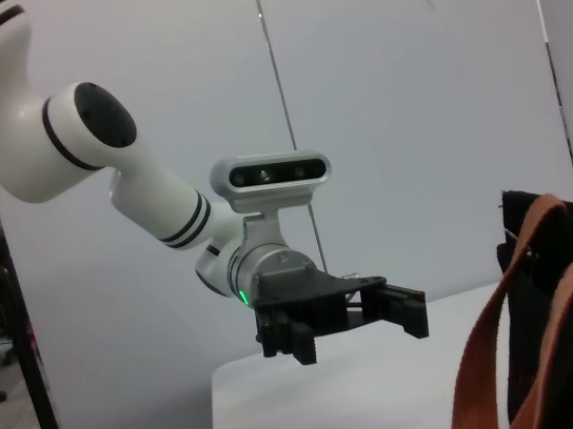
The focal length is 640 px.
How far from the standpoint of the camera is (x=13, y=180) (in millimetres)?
503

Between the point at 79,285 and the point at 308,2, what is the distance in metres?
0.49

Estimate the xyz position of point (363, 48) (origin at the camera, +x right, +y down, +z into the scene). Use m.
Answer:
(0.108, -0.231, 0.881)

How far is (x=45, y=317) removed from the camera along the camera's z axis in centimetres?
85.9

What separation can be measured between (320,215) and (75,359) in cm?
38.1

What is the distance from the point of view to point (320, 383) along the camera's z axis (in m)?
0.75

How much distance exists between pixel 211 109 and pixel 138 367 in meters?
0.36

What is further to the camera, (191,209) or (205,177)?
(205,177)

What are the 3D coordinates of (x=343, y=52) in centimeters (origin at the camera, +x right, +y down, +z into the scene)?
(8.0, -22.6, 87.8)

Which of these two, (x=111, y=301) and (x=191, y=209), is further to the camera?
(x=111, y=301)

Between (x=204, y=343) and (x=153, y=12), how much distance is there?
452 mm

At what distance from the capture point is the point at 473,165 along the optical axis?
3.000 ft

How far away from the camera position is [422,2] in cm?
88.5

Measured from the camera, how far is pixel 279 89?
0.88 meters

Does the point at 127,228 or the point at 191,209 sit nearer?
the point at 191,209

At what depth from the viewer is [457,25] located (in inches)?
35.14

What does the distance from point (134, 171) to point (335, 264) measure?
0.43 meters

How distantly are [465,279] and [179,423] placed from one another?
1.486ft

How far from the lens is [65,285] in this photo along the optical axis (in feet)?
2.82

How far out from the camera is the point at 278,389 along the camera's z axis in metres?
0.77

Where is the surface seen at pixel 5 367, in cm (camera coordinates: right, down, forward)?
(-152.2, 83.2, 358.1)
